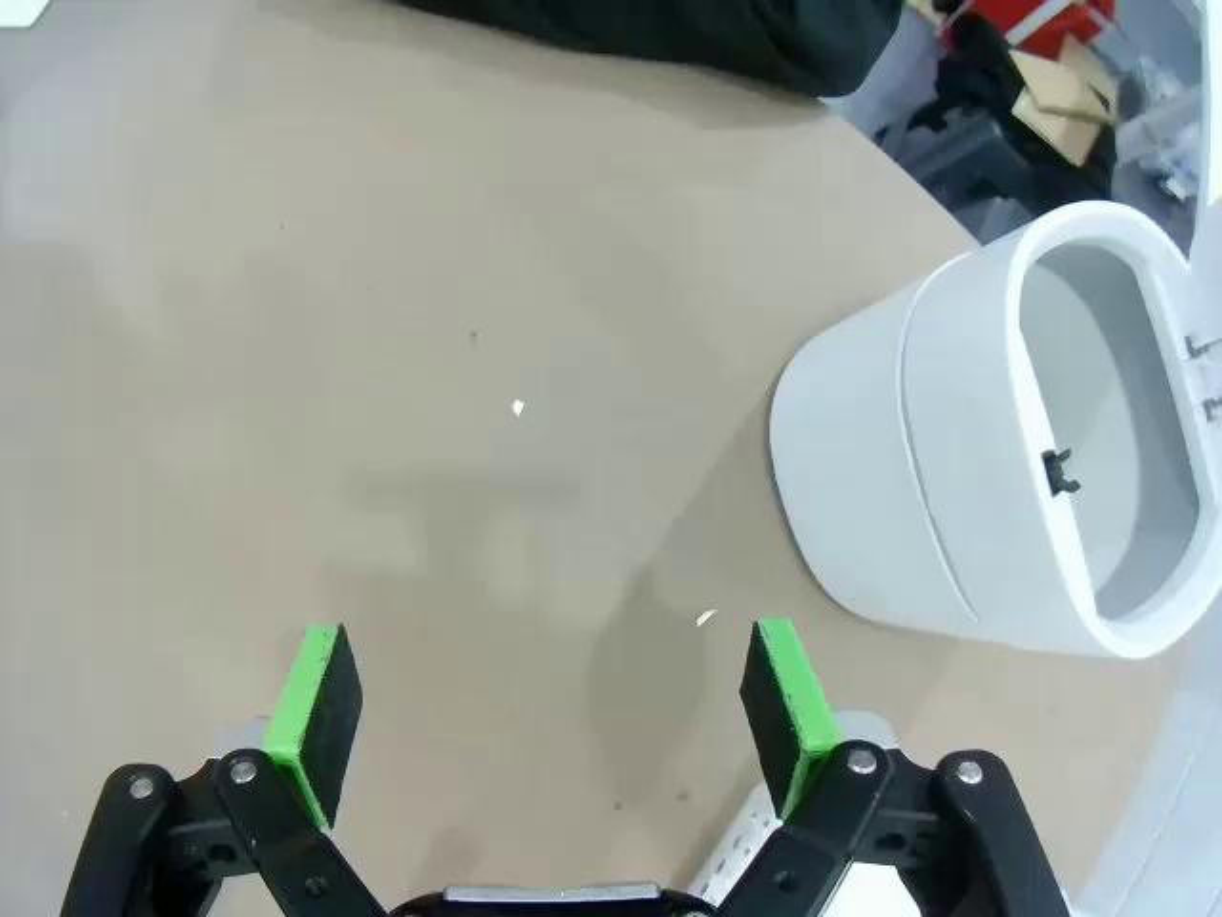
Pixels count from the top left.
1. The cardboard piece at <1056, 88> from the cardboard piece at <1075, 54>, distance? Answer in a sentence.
The 3D distance between the cardboard piece at <1056, 88> and the cardboard piece at <1075, 54> comes to 51.6 centimeters.
